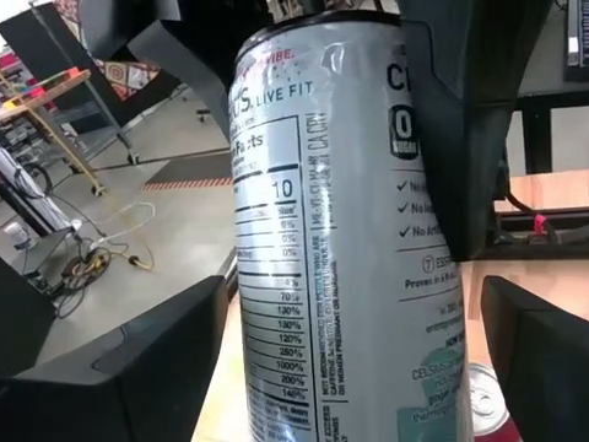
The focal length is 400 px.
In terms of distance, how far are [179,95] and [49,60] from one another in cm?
161.9

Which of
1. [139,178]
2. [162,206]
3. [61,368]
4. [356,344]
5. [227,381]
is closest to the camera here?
[61,368]

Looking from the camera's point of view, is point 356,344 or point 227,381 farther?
point 227,381

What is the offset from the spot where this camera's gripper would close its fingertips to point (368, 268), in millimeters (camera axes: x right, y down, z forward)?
(0, -10, -27)

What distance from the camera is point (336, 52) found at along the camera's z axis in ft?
0.27

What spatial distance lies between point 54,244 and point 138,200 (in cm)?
70.7

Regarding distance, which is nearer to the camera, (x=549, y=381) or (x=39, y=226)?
(x=549, y=381)

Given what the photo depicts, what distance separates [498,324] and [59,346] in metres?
2.64

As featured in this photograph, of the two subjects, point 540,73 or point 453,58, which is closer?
point 453,58

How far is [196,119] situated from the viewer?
4576 millimetres

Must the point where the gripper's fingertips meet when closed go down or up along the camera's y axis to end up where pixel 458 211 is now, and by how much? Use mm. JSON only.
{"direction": "up", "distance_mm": 22}

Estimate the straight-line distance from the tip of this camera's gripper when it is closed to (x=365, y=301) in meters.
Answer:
0.03

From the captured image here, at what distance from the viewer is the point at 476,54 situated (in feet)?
0.26

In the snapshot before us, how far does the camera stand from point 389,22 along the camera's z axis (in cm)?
8.3

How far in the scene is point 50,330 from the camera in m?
2.41

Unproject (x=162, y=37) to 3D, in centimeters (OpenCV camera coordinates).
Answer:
(-3.8, -5.3, 11.7)

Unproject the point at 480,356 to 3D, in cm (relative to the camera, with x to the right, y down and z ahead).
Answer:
(19.5, 14.2, 40.5)

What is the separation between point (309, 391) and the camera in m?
0.08

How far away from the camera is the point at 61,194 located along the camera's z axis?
168.99 inches

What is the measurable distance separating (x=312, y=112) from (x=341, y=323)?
1.75 inches

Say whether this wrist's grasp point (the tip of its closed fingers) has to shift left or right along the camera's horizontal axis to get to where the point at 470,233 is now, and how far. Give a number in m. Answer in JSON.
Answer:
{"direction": "right", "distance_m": 0.025}

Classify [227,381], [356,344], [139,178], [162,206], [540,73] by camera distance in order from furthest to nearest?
[139,178], [162,206], [540,73], [227,381], [356,344]

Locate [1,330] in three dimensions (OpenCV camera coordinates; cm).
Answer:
(-150.8, 56.7, 209.3)

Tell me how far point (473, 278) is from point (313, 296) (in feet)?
1.54

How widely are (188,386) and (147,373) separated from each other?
0.060ft

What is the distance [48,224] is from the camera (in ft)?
10.55

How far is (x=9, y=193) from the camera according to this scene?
3.02 metres
